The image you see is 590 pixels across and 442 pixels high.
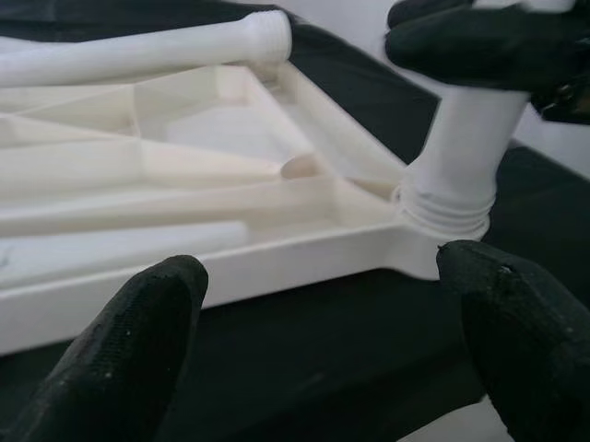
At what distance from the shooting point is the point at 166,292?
0.08m

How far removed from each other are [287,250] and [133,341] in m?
0.12

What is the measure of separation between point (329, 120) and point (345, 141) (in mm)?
34

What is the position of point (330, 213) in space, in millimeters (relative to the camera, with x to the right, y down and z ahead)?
(20, -5, 234)

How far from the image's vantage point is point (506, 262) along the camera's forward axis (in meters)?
0.08

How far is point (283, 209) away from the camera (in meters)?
0.22

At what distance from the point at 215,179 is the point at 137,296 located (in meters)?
0.17

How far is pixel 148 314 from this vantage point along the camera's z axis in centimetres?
6.9

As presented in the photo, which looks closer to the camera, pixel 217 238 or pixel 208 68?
pixel 217 238

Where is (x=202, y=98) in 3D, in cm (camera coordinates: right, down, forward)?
(-9.2, -11.8, 35.6)

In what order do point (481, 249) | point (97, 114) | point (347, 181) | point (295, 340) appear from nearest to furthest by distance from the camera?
point (481, 249) → point (295, 340) → point (347, 181) → point (97, 114)

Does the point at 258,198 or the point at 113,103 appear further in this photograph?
the point at 113,103

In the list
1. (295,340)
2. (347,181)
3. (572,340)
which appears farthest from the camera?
(347,181)

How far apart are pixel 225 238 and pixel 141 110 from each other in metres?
0.20

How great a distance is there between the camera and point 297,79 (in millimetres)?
368

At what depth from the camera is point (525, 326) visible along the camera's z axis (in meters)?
0.07

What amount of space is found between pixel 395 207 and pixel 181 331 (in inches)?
6.17

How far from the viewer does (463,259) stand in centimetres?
8.8

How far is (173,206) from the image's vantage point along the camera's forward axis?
20.3 cm

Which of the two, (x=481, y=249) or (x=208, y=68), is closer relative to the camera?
(x=481, y=249)

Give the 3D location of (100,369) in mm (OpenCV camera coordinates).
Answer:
(-31, 23, 57)

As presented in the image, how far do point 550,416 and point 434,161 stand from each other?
148 mm

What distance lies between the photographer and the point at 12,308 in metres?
0.14
